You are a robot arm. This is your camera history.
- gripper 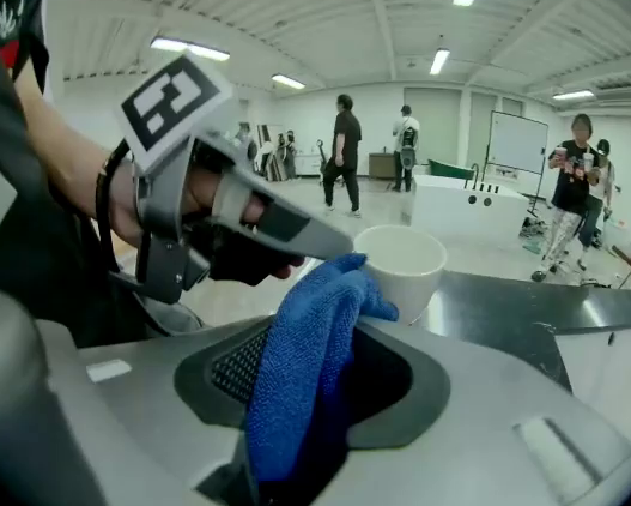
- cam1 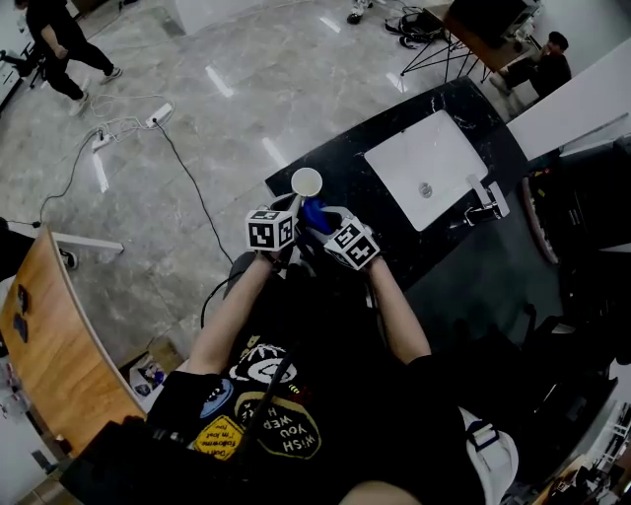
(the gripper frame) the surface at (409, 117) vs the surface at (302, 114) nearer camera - The surface at (409, 117).
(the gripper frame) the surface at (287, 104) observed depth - 13.7 ft.
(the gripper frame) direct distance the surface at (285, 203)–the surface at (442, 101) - 17.4 ft.
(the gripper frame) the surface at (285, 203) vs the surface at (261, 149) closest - The surface at (285, 203).
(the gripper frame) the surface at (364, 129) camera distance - 12.6 ft.
